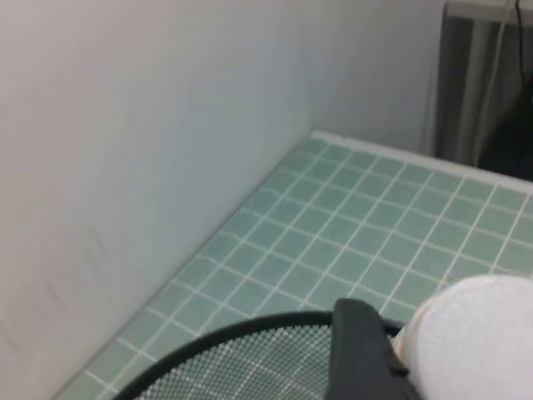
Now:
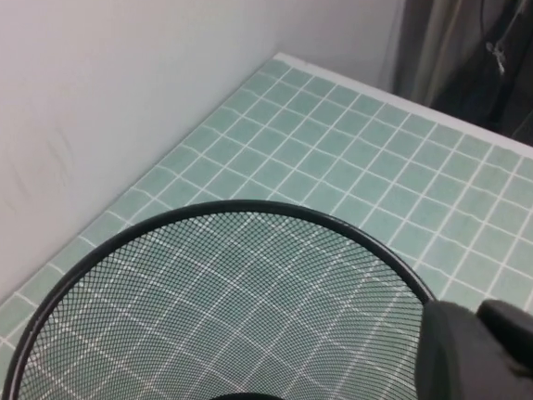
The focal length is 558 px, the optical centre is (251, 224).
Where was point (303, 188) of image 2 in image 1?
[357, 267]
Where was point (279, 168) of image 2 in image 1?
[327, 247]
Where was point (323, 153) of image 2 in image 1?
[375, 227]
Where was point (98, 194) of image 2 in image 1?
[136, 292]
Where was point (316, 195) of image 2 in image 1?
[372, 274]
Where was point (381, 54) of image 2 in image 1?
[420, 120]
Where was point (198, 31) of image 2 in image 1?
[231, 114]
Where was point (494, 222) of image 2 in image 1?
out of view
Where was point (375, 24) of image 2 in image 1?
[412, 91]
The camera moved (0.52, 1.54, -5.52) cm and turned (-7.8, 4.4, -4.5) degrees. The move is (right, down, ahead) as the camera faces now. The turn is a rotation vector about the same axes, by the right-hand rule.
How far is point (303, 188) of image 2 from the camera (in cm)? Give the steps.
In image 1: (357, 267)
Lens distortion: small
Corrected for the turn = (357, 267) rotated by (7.8, -4.4, 4.5) degrees = (312, 197)
Disparity in x = 312 - 303 = 9 px, too small to triangulate
Depth by eye ≈ 72.7 cm
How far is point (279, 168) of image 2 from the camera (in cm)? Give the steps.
In image 1: (327, 247)
Lens distortion: small
Corrected for the turn = (327, 247) rotated by (7.8, -4.4, 4.5) degrees = (285, 175)
Disparity in y = 175 - 168 = 7 px, too small to triangulate
Depth by eye ≈ 75.3 cm
